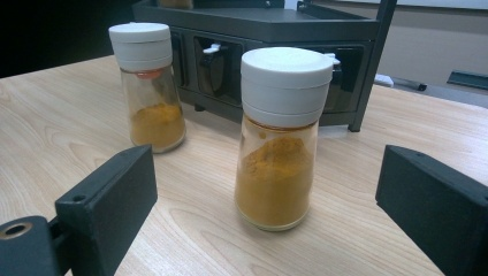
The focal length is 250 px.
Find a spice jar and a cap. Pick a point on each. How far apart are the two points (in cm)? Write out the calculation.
Spice jar: at (287, 73), depth: about 15.5 cm
Cap: at (140, 39), depth: about 25.5 cm
Gap across the image: about 14.5 cm
Depth gap = 25.5 - 15.5 = 10.0 cm
Total distance = sqrt(gap across the image^2 + depth gap^2) = sqrt(14.5^2 + 10.0^2) = 17.6 cm
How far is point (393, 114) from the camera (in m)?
0.444
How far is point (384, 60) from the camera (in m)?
1.403
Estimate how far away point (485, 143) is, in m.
0.369
